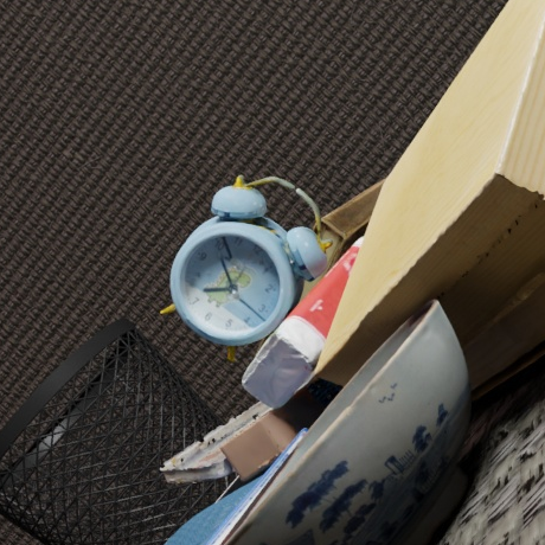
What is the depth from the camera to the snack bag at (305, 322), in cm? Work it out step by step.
Edge pixels: (363, 240), (242, 385)
Actual span parallel to the image plane ≈ 12.7 cm
Span in the image = √((363 - 242)² + (385 - 240)²) = 189 px
Focal length ≈ 1090 px
Distance = focal length × actual span / span in the image = 1090 × 12.7 / 189 = 73.2 cm
